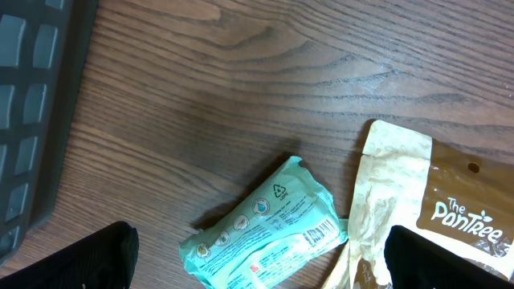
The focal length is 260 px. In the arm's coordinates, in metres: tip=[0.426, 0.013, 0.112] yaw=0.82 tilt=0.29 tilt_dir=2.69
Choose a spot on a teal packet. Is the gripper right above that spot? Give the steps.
Teal packet: at (283, 227)
Spot straight below the gripper: (269, 161)
Gap right in the image ≈ 0.011 m
Gap up in the image ≈ -0.044 m
Image right, in the arm's axes = (cos(yaw), sin(yaw)) = (cos(0.82), sin(0.82)) = (0.682, 0.731)
Image up, in the arm's axes = (-sin(yaw), cos(yaw)) = (-0.731, 0.682)
Move = gap right * image right + gap up * image up = 0.011 * (0.682, 0.731) + (-0.044) * (-0.731, 0.682) = (0.040, -0.022) m
New position = tip + move = (0.426, 0.013) + (0.040, -0.022) = (0.466, -0.009) m
Distance to move = sqrt(0.040^2 + (-0.022)^2) = 0.046 m
Lined up (within 0.02 m)? 0.046 >= 0.02, so no
